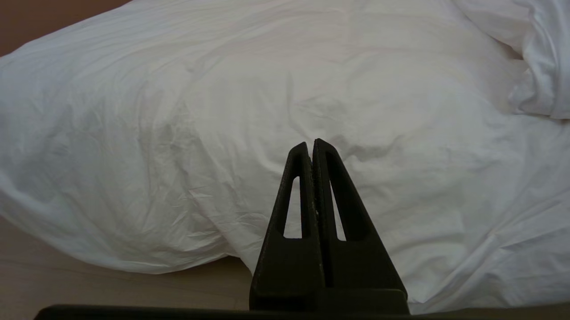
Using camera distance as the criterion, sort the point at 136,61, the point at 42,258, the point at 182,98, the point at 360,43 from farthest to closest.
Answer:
the point at 42,258
the point at 360,43
the point at 136,61
the point at 182,98

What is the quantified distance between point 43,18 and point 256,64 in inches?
57.96

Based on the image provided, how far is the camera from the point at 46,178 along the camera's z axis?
23.73 inches

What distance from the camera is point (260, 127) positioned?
496mm

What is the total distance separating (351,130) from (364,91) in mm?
77

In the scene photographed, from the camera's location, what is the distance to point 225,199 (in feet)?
1.679

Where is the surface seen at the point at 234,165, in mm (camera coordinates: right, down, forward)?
(-88, 2, 494)

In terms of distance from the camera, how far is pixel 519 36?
0.569 metres

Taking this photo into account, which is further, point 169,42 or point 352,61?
point 169,42

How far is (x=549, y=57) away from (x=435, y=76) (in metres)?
0.156

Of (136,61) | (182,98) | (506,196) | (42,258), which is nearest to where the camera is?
(506,196)

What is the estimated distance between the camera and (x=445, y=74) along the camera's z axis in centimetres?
50.9

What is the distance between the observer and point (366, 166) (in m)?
0.474

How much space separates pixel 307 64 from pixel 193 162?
276mm

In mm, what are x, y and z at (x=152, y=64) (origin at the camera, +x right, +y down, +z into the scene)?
(-267, -200, 578)

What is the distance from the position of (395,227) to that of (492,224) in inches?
5.79

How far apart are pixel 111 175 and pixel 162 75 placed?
221mm

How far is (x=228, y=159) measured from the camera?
1.623 feet

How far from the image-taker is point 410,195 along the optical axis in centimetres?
46.7

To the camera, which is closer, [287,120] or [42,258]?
[287,120]

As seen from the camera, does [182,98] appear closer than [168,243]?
Yes

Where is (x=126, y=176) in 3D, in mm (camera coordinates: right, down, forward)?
(-309, 23, 560)

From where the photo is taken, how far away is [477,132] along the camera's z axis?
1.481ft
